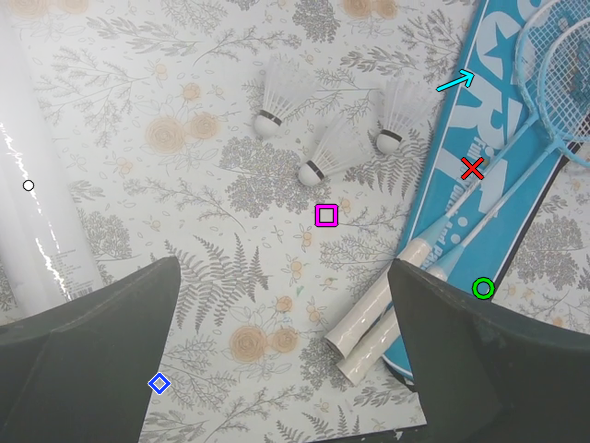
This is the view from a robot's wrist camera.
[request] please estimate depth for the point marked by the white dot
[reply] I'd say 11.6 inches.
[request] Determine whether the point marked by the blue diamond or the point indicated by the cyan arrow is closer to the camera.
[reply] The closer one is the point marked by the blue diamond.
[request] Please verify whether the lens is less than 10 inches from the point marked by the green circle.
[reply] No.
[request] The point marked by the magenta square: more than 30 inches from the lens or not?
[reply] No.
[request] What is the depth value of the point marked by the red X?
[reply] About 18.2 inches from the camera.
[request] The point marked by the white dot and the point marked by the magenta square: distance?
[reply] approx 11.4 inches
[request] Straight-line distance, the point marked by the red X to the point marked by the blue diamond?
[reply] I'd say 17.5 inches.
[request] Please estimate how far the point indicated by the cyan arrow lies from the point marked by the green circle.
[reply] Looks like 10.8 inches.
